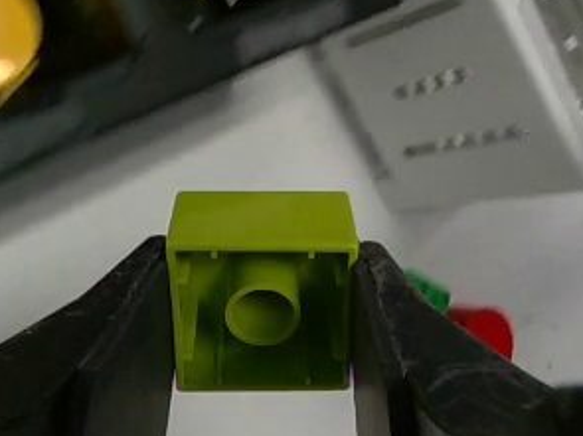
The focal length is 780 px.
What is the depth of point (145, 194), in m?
0.35
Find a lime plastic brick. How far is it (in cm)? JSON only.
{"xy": [257, 261], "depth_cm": 13.3}
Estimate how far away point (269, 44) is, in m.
0.24
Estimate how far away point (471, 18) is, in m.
0.31
